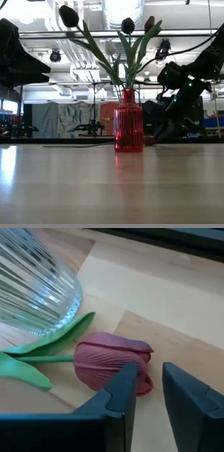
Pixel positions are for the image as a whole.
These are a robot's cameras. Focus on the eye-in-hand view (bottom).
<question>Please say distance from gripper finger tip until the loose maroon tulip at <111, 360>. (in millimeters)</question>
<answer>25 mm</answer>
